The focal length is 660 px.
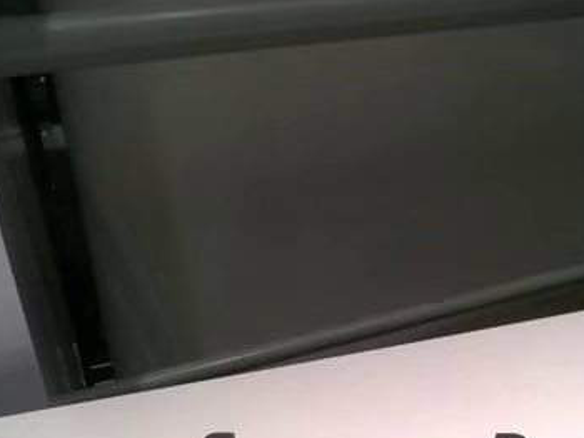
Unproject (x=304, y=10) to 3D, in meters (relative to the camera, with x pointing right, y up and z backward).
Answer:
(0.013, 0.193, -0.626)

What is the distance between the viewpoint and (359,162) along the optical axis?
0.91 meters

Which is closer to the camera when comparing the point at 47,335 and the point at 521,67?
the point at 47,335

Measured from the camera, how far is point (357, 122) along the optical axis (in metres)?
0.90

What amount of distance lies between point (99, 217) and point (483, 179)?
1.812ft

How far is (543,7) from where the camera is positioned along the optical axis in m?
0.70

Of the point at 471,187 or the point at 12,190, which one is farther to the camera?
the point at 471,187

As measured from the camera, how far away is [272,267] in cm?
91.1

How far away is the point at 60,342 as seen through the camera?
0.72m

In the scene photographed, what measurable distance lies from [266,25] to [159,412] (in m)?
0.36

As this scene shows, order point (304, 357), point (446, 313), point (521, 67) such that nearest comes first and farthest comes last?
point (304, 357) → point (446, 313) → point (521, 67)

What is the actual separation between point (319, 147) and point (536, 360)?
518 mm

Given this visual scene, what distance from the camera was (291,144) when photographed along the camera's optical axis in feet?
2.87

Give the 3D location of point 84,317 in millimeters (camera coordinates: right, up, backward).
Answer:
(-278, -133, -887)

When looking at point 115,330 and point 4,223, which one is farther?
point 115,330

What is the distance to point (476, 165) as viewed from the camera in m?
0.97

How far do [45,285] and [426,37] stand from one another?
0.57 m

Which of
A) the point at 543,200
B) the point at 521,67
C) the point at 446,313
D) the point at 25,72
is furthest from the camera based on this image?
the point at 543,200

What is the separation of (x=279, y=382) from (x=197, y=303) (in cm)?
47.8

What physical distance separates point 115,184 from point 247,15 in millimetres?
321

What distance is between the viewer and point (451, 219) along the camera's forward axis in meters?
0.98

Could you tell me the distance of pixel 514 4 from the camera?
0.69 m

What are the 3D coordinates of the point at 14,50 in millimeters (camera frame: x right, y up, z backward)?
(-222, 134, -550)
